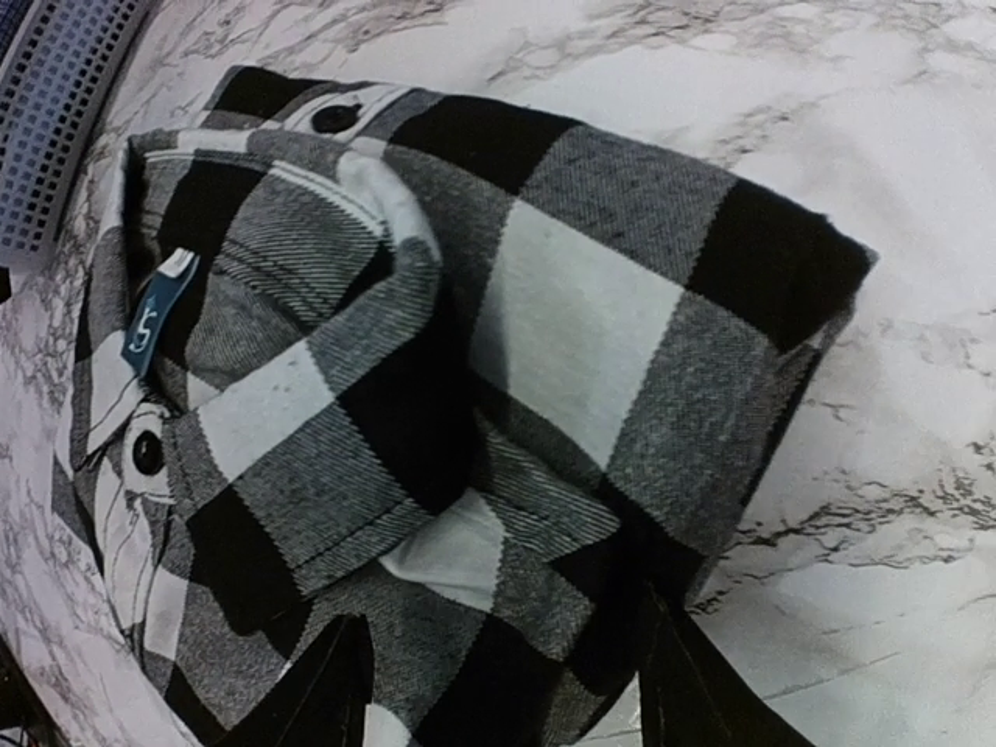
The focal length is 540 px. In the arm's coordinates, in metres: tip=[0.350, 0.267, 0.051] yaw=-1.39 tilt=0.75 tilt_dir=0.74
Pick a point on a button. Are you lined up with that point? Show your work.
Button: at (147, 452)
Where the gripper would land if lowered vertically: (502, 633)
Error right in the picture ≈ -0.098 m
Error up in the picture ≈ 0.035 m
Picture right, in the arm's axes = (cos(yaw), sin(yaw)) = (cos(-1.39), sin(-1.39)) = (0.180, -0.984)
Picture up, in the arm's axes = (-sin(yaw), cos(yaw)) = (0.984, 0.180)
Move = error right · picture right + error up · picture up = -0.098 · (0.180, -0.984) + 0.035 · (0.984, 0.180) = (0.017, 0.103) m
New position = tip + move = (0.350, 0.267) + (0.017, 0.103) = (0.367, 0.370) m
Distance to move = √(0.017² + 0.103²) = 0.104 m
Lined up (within 0.02 m)? 0.104 ≥ 0.02, so no
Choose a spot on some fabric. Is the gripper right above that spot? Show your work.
Fabric: at (489, 350)
Where the gripper would land if lowered vertically: (502, 633)
Error right in the picture ≈ -0.003 m
Error up in the picture ≈ 0.057 m
Picture right, in the arm's axes = (cos(yaw), sin(yaw)) = (cos(-1.39), sin(-1.39)) = (0.180, -0.984)
Picture up, in the arm's axes = (-sin(yaw), cos(yaw)) = (0.984, 0.180)
Move = error right · picture right + error up · picture up = -0.003 · (0.180, -0.984) + 0.057 · (0.984, 0.180) = (0.056, 0.013) m
New position = tip + move = (0.350, 0.267) + (0.056, 0.013) = (0.406, 0.280) m
Distance to move = √(0.056² + 0.013²) = 0.057 m
Lined up (within 0.02 m)? 0.057 ≥ 0.02, so no
